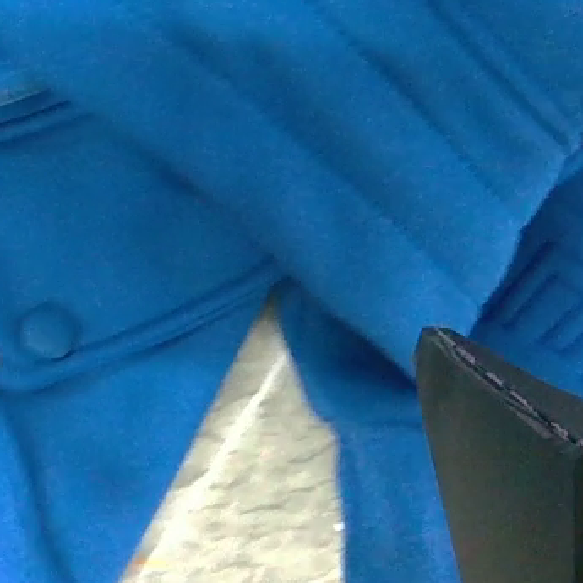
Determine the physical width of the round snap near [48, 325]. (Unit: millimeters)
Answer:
~16 millimeters
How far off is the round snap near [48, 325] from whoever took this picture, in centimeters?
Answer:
~19.7 centimeters
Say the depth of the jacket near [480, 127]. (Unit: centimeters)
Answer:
~17.9 centimeters
